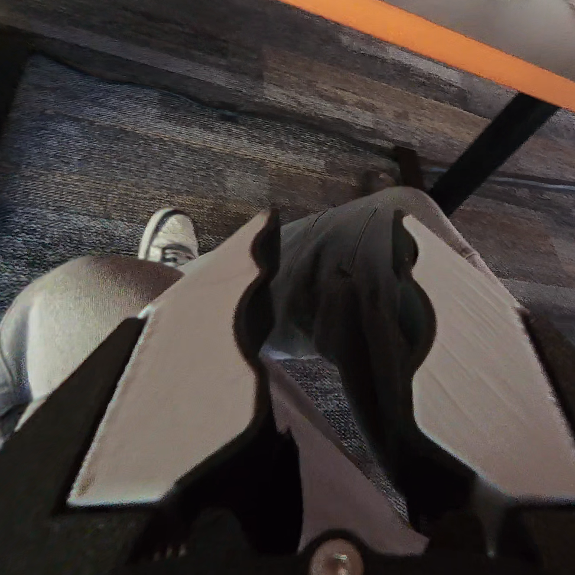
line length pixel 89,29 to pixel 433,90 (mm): 1154
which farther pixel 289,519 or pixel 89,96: pixel 89,96
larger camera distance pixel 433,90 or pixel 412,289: pixel 433,90
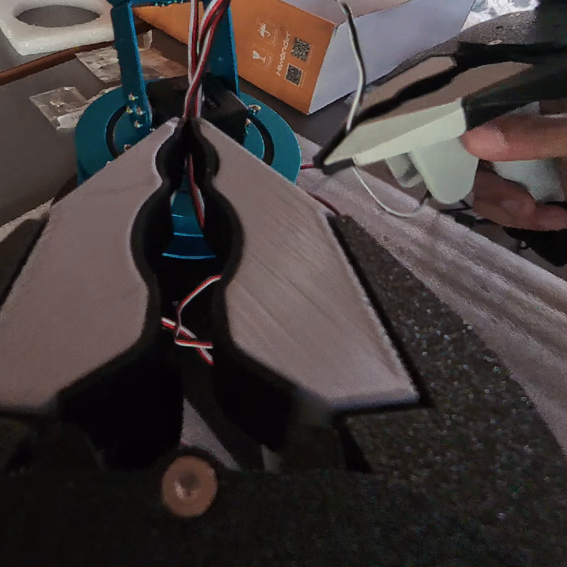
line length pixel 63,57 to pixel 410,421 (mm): 476
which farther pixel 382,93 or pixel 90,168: pixel 382,93
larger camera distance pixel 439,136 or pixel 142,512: pixel 439,136
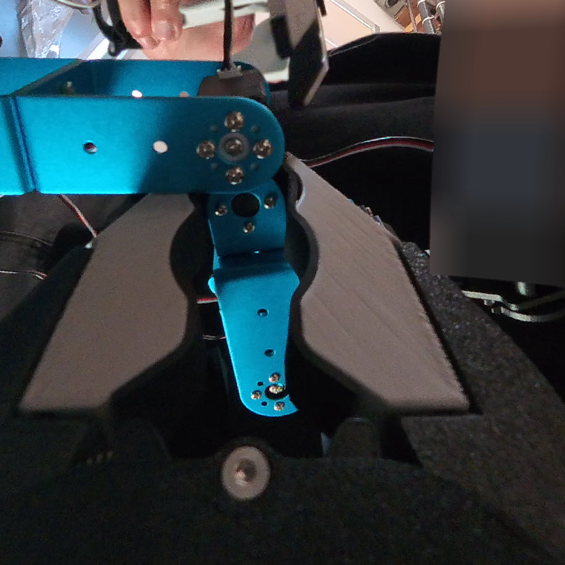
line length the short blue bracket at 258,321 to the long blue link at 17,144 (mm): 83
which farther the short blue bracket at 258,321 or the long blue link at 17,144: short blue bracket
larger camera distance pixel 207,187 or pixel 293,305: pixel 207,187
